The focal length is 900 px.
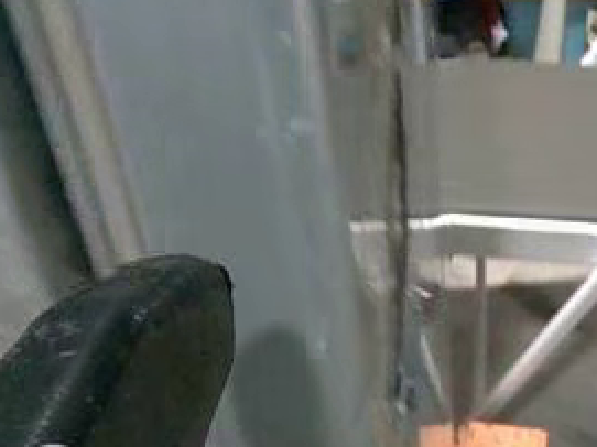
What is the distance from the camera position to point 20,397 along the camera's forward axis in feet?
0.24

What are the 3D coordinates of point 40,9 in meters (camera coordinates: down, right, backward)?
(-0.028, -0.033, -0.126)

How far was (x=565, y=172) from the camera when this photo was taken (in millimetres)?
838

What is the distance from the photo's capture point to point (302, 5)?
12.7 cm

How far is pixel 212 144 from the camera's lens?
0.442 ft

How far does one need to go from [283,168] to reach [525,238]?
68.4 cm

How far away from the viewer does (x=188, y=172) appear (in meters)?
0.14

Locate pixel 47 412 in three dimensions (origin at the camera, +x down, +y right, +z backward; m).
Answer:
(0.014, -0.018, -0.070)

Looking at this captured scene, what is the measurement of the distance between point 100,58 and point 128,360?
0.06 metres

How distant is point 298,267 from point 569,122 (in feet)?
2.69

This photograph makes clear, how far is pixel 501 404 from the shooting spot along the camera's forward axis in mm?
862

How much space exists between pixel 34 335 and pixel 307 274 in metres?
0.07

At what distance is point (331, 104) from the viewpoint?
139mm

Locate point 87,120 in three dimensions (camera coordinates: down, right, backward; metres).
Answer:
(-0.014, -0.029, -0.134)

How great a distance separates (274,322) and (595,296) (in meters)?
0.69

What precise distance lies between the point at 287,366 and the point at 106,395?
86 millimetres

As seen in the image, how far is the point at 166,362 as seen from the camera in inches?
3.38

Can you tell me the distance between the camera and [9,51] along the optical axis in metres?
0.13
